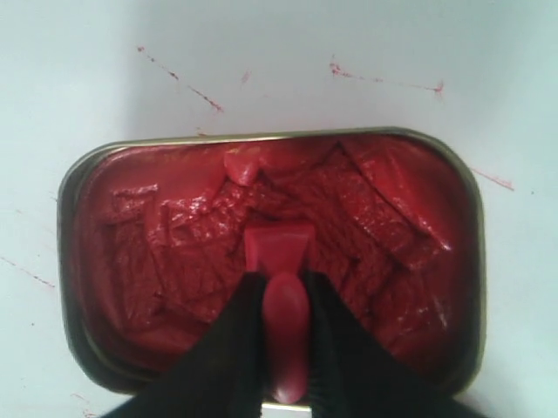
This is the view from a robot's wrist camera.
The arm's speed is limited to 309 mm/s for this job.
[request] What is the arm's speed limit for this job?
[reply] 309 mm/s
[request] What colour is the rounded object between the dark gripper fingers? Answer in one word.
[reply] Red
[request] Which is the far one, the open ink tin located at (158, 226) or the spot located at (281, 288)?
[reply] open ink tin
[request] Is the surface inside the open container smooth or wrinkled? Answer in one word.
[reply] Wrinkled
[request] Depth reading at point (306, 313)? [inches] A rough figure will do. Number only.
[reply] 4
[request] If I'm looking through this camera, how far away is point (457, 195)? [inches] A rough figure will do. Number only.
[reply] 6
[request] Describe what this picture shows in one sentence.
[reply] A dark gripper with a red rounded object between its fingers is over an open metal tin with a red, creased inside, on a pale surface with thin red marks.
